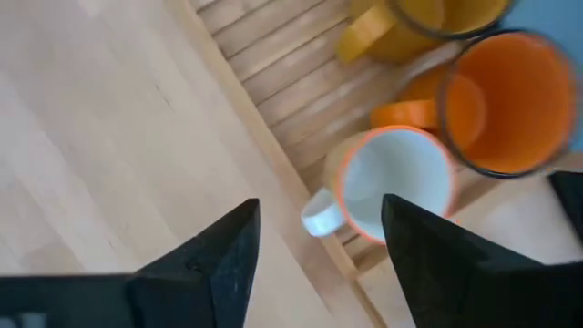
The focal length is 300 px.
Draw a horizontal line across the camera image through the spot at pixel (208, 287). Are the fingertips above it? yes
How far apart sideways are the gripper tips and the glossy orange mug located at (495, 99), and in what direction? right by 172mm
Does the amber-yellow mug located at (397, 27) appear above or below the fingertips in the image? above
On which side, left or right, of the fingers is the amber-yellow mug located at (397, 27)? right
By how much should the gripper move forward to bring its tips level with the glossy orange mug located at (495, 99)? 170mm
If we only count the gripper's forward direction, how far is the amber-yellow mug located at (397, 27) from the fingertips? 146mm
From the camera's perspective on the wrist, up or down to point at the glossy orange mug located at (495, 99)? up
